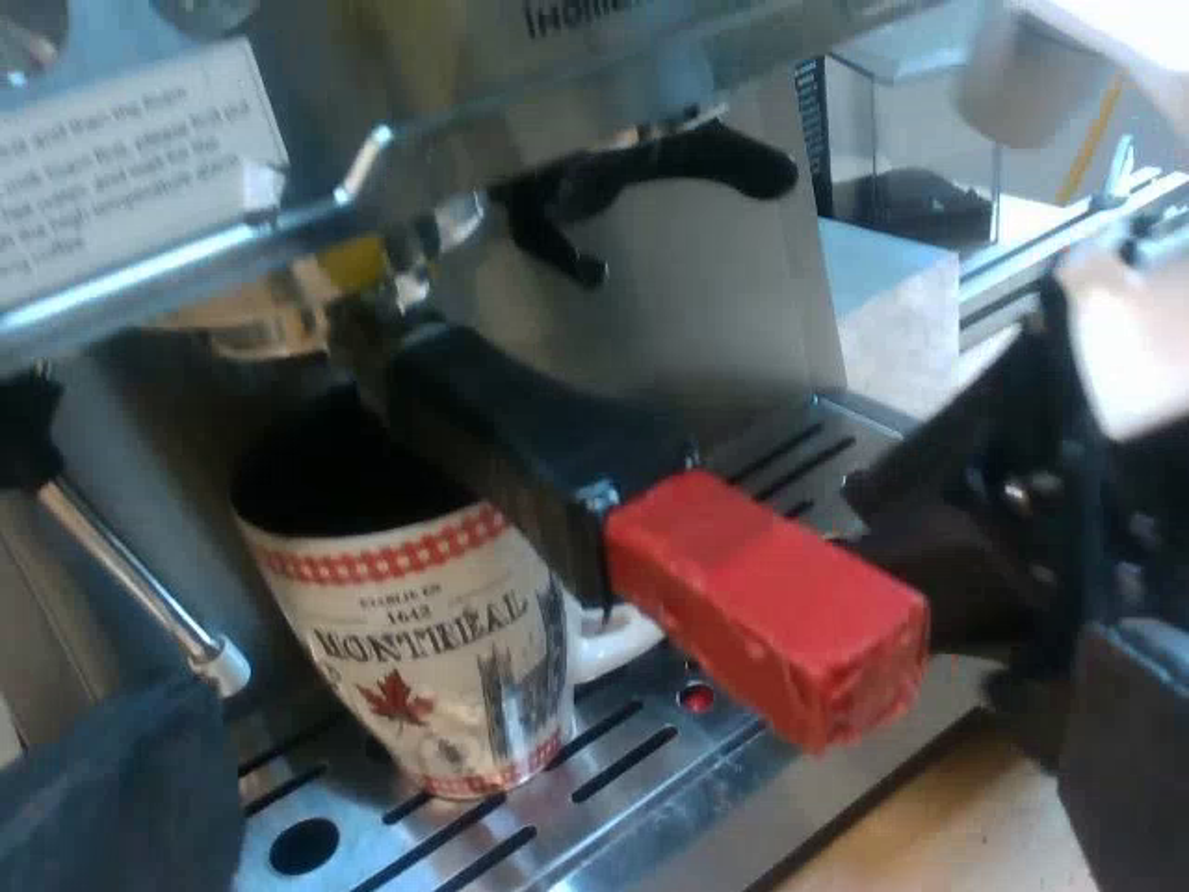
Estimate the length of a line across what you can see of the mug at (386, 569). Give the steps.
Real size ≈ 11.4 cm
Endpoints: (252, 449), (568, 733)
Size in pixels = √((568 − 252)² + (733 − 449)²) = 425 px
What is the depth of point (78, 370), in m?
0.283
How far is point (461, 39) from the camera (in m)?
0.194
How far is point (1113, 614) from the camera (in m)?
0.191
